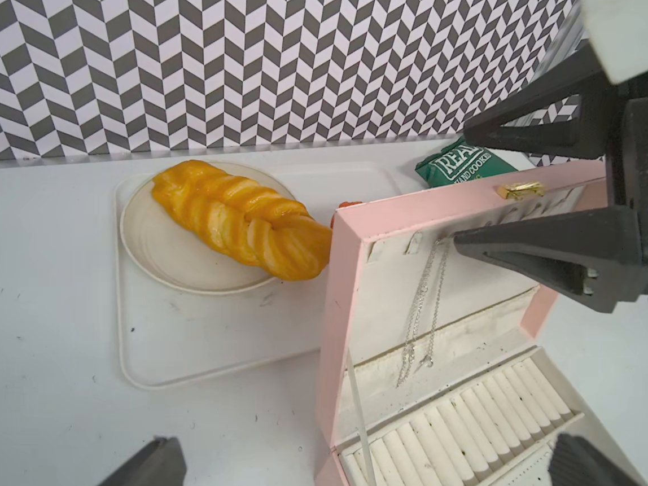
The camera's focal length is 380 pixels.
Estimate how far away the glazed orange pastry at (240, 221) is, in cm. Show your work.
Actual size ≈ 8.8 cm
Endpoints: (225, 254), (258, 183)
Apparent size = √((258 - 225)² + (254 - 183)²) = 78 px
Depth = focal length · actual size / apparent size = 380 · 8.8 / 78 = 42.9 cm
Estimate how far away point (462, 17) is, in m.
0.61
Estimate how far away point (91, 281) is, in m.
0.38
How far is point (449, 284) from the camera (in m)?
0.25
